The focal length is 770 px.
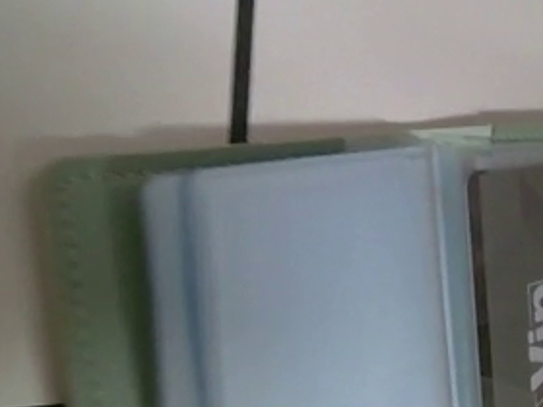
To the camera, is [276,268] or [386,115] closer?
[276,268]

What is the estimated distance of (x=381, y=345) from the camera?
0.496 ft

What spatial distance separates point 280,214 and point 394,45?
49 millimetres

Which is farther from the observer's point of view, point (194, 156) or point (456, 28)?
point (456, 28)

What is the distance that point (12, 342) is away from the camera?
0.386ft

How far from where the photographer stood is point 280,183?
139mm

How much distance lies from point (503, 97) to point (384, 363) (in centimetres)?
7.3

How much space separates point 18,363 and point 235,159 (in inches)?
1.90

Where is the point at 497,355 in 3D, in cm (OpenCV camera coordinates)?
(5.1, 3.5, 16.9)

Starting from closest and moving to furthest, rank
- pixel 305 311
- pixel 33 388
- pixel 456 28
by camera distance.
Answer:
1. pixel 33 388
2. pixel 305 311
3. pixel 456 28

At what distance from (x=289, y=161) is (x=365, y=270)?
2.7 cm

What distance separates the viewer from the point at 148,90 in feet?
0.429

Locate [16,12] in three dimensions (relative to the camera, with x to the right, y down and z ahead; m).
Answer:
(-0.037, -0.028, 0.119)

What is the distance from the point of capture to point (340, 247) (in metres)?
0.146

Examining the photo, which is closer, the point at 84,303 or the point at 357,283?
the point at 84,303

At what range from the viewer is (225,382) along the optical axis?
13.3 centimetres

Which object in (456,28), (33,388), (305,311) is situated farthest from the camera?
(456,28)

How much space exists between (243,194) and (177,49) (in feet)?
0.088

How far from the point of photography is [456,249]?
16.3cm

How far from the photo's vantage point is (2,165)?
0.118 metres

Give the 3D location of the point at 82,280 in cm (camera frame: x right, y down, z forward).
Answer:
(-2.8, 1.2, 12.0)

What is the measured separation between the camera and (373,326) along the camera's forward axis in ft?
0.493

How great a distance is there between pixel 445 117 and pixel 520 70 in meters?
0.031
